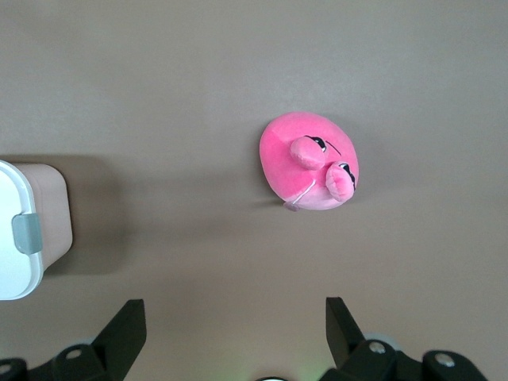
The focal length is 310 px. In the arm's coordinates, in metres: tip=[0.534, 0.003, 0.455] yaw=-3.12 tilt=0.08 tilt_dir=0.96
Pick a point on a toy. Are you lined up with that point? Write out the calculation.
Toy: at (309, 162)
Where the gripper would land: (259, 179)
Gap right in the image ≈ 0.074 m
Gap up in the image ≈ 0.050 m
Image right, in the arm's axes = (cos(yaw), sin(yaw)) = (cos(-3.12), sin(-3.12)) = (-1.000, -0.022)
Image up, in the arm's axes = (-sin(yaw), cos(yaw)) = (0.022, -1.000)
Move = gap right * image right + gap up * image up = 0.074 * (-1.000, -0.022) + 0.050 * (0.022, -1.000) = (-0.073, -0.052) m
Goal = tip + move = (0.534, 0.003) + (-0.073, -0.052) = (0.461, -0.049) m
Length of the move = sqrt((-0.073)^2 + (-0.052)^2) = 0.090 m
Lined up (within 0.02 m)? 0.090 >= 0.02, so no
